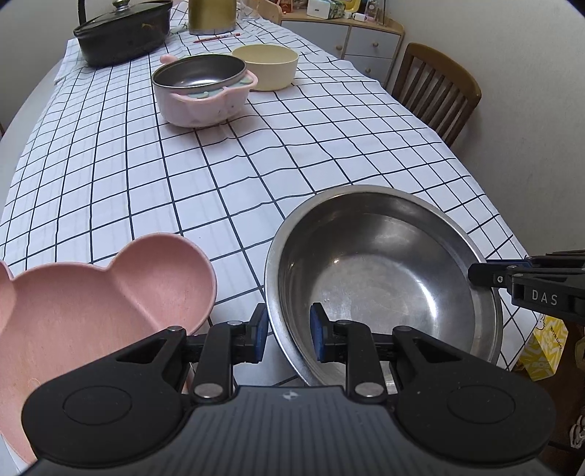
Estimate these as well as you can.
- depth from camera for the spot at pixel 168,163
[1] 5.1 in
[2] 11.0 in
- 2
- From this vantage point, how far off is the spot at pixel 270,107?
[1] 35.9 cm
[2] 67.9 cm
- 1
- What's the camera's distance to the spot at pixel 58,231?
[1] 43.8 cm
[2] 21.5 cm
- 2
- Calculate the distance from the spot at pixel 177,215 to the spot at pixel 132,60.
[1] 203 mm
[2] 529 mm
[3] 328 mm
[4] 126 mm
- 2
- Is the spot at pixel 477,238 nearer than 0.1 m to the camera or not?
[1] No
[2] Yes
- 1
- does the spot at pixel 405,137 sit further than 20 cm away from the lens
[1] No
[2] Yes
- 2
